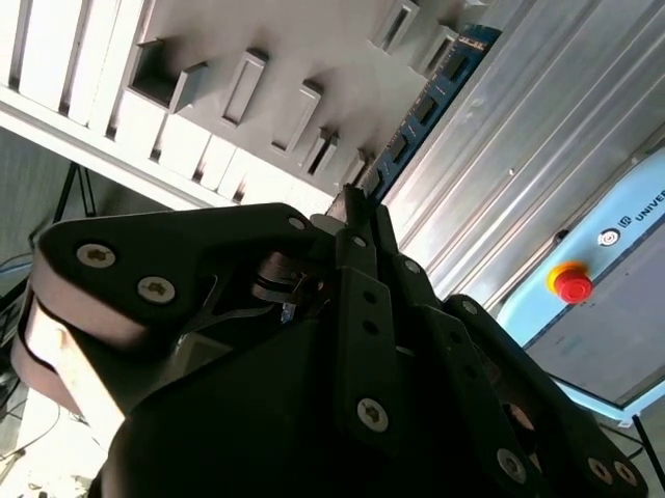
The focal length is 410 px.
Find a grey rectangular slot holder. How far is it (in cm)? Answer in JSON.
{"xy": [250, 67], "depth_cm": 30.4}
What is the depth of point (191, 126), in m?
0.344
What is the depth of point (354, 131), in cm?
33.7
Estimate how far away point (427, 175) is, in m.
0.361
